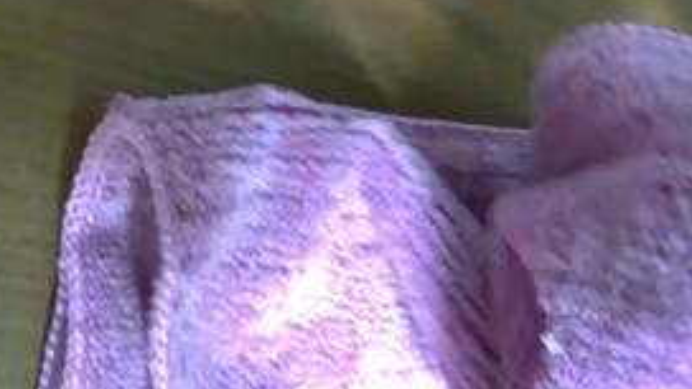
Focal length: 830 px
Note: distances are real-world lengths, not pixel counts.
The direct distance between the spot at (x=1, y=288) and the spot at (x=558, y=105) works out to 107mm.
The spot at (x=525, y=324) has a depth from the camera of 137mm.
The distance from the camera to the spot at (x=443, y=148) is 189mm.
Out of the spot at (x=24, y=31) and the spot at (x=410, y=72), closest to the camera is the spot at (x=24, y=31).
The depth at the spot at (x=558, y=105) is 153mm.
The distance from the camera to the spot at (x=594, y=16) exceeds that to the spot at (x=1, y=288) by 84mm.
